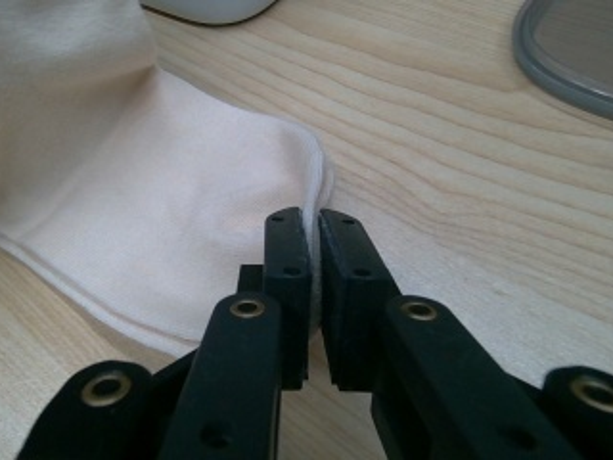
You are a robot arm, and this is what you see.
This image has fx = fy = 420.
The z-distance from the camera to the spot at x=437, y=267 is 12.4 centimetres.
A string stretched from the spot at x=543, y=286 to the sock @ x=110, y=221 would measure 12.6 centimetres.
The range from the camera to the spot at x=351, y=106 is 15.9 centimetres.
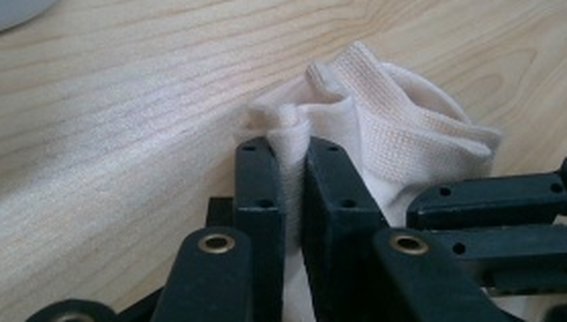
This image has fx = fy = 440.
The z-distance from the camera to the sock @ x=382, y=123 is 12.3 centimetres.
A string stretched from the sock @ x=382, y=123 to the spot at x=292, y=157 would measure 3.9 centimetres.
The range from the camera to the spot at x=37, y=168 is 10.5 centimetres.
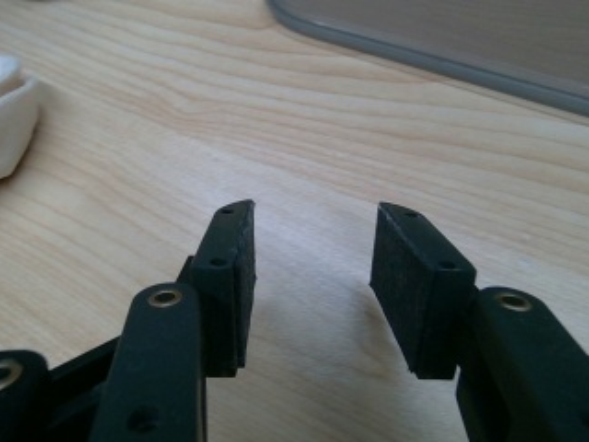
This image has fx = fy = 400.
The z-distance from the camera to the spot at x=26, y=122 is 15.4 centimetres.
A string stretched from the spot at x=466, y=72 to the brown tray @ x=483, y=46 would measure 1.8 centimetres.
The range from the camera to the brown tray @ x=483, y=46 is 17.1 centimetres.
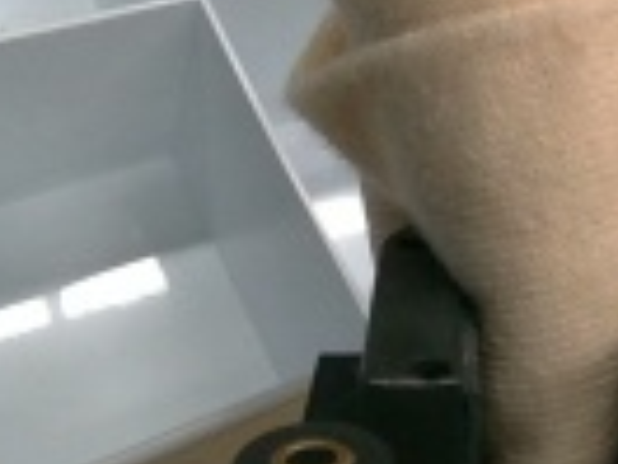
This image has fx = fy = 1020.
The z-distance from the camera to the spot at x=53, y=91 is 19.1 centimetres.
A string stretched from the spot at x=433, y=274 to the rolled beige sock @ x=540, y=124 would measure 1.8 centimetres.
The range from the camera to the rolled beige sock @ x=540, y=124 is 7.8 centimetres.
